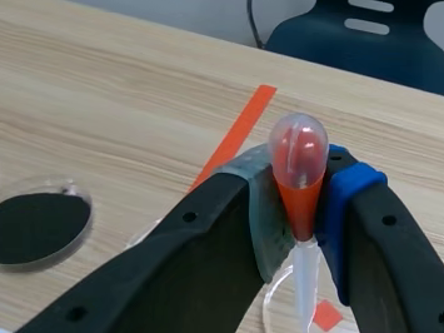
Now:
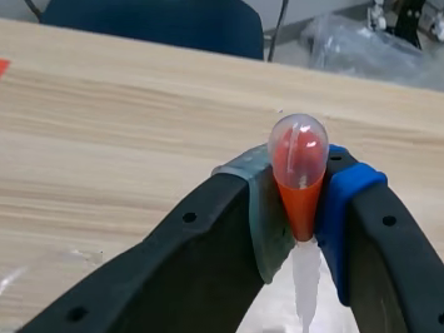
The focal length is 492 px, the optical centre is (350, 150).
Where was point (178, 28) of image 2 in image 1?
[375, 65]
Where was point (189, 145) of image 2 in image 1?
[421, 178]
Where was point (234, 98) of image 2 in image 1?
out of view
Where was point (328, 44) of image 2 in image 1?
out of view
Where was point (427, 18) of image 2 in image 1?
out of view
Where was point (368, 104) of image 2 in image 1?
out of view
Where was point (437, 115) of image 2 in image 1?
out of view
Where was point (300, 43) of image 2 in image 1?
out of view
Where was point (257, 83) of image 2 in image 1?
out of view
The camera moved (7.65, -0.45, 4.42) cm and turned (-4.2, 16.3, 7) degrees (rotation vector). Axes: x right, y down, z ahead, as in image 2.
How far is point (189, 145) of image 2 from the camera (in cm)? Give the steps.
Match in image 1: (421, 178)
Lens distortion: small
With the camera's turn undone = (421, 178) rotated by (4.2, -16.3, -7) degrees = (281, 141)
Parallax in x = 281 - 189 = 92 px
Pixels from centre = 281 - 350 = -69 px
Depth = (focal length × move right - pixels from centre × move ahead) / parallax = (492 × 7.65 - (-69) × 4.42) / 92 = (3763.8 - (-304.98)) / 92 = 4068.78 / 92 = 44.2 cm
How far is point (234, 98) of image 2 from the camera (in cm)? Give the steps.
Match in image 1: out of view, so can't triangulate
Depth ≈ 49.2 cm
